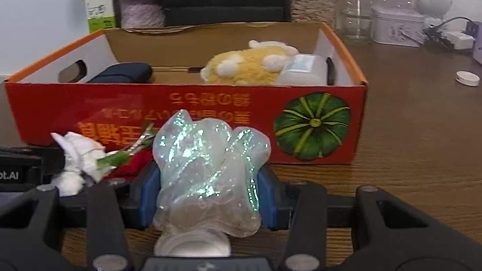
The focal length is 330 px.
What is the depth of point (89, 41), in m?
0.449
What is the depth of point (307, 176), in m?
0.244
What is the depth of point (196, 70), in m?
0.484
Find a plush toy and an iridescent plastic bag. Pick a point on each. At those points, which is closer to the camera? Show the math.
Plush toy: pixel (257, 65), depth ≈ 35.0 cm
Iridescent plastic bag: pixel (208, 162), depth ≈ 13.0 cm
Comparison: 13.0 < 35.0
Closer to the camera: iridescent plastic bag
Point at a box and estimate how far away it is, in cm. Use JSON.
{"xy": [110, 114], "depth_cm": 26.8}
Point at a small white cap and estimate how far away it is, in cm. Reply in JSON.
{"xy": [469, 79], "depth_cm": 36.9}
